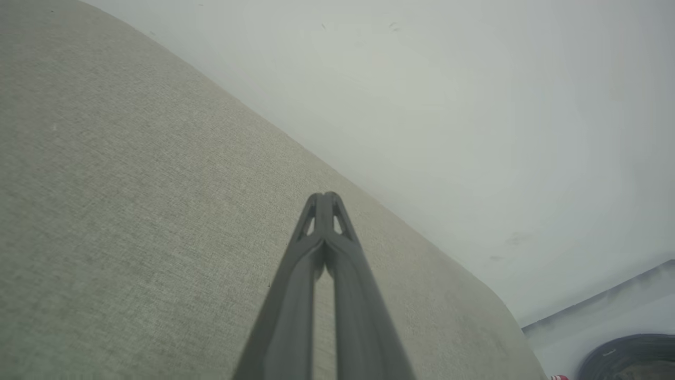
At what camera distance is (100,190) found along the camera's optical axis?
176mm

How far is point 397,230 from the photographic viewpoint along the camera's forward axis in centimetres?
44.5

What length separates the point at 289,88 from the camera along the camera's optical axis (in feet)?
1.925

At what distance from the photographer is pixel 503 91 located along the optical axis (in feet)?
1.913

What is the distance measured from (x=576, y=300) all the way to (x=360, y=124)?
118.2 cm

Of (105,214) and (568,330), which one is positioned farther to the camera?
(568,330)

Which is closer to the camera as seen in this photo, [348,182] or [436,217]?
[348,182]

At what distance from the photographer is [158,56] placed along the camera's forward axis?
35.2 cm

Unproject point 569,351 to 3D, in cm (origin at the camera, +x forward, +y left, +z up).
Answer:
(96.8, -92.3, -69.0)

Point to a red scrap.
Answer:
[559, 377]

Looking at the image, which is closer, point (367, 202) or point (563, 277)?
point (367, 202)

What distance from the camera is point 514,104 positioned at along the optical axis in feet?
1.963

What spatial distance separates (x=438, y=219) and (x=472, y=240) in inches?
6.26

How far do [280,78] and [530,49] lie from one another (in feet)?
1.773

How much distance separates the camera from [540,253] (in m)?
0.862

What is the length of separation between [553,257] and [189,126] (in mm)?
1137

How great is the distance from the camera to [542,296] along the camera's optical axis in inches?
39.15

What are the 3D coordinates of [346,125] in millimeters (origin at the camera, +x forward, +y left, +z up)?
(630, -22, 130)
